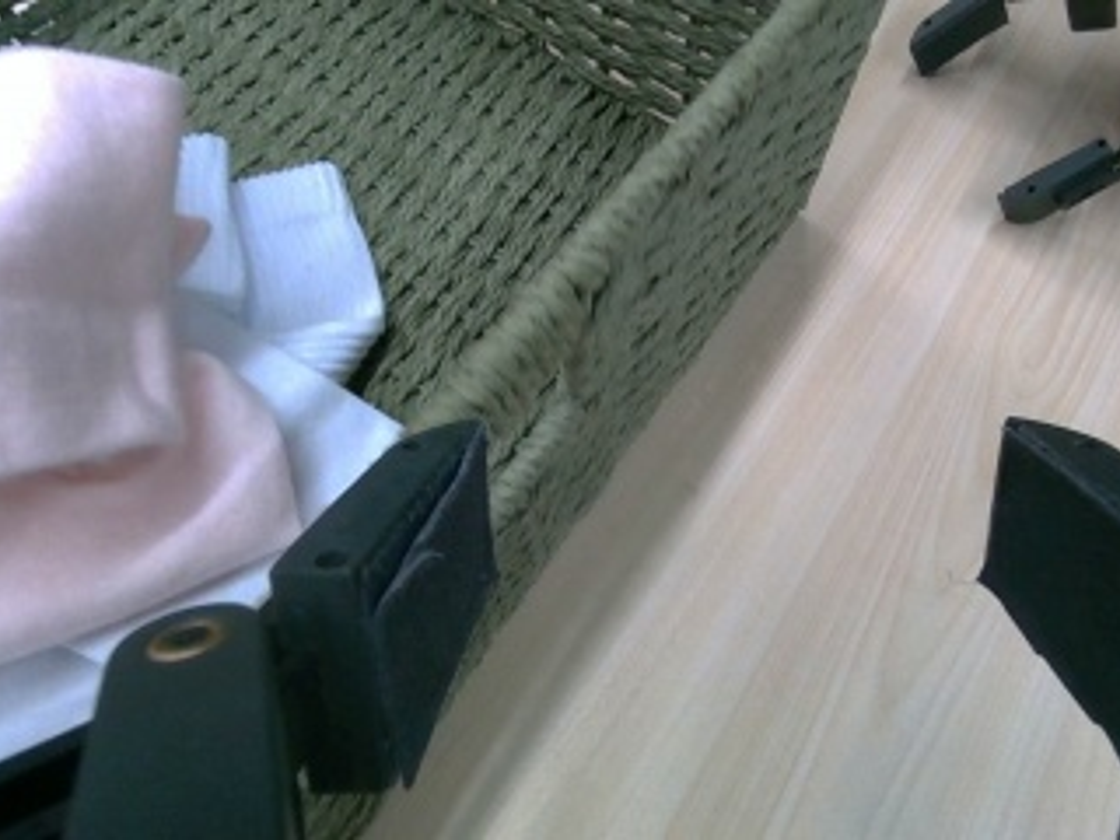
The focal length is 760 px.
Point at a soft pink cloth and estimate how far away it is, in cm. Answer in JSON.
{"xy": [110, 484], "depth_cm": 16.4}
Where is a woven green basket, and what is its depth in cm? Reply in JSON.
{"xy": [579, 145], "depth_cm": 27.5}
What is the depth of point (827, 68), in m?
0.187
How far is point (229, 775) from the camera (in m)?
0.050
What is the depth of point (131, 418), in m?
0.166
